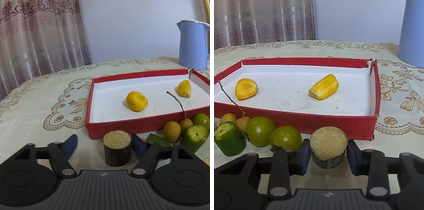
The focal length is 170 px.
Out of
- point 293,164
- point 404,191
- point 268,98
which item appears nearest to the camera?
point 404,191

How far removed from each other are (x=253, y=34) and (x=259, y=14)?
142 millimetres

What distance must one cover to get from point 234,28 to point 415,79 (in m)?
1.10

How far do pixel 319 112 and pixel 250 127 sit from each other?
0.10 metres

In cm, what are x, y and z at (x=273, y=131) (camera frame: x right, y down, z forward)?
(-4.8, 2.8, 17.5)

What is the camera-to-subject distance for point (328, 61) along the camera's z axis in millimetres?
349

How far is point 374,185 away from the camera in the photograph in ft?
0.20

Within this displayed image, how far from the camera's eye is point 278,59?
37.4 centimetres

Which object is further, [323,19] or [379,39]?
[323,19]

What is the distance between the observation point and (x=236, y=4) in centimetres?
88.9

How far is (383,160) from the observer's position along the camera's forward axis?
3.18 inches

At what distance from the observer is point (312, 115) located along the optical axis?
0.605ft

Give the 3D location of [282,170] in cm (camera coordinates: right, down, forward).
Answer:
(-1.7, 3.0, 7.3)

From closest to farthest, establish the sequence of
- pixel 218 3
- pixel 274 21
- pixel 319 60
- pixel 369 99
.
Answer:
1. pixel 369 99
2. pixel 319 60
3. pixel 218 3
4. pixel 274 21

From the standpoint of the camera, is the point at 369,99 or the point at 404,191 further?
the point at 369,99

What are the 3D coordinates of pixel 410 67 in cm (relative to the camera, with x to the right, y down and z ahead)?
(23.9, -9.9, 39.3)

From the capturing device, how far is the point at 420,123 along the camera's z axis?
0.21 metres

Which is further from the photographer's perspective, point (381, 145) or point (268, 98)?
point (268, 98)

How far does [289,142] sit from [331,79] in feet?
0.48

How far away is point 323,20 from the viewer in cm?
130.6

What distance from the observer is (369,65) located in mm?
331

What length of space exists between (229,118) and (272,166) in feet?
0.53
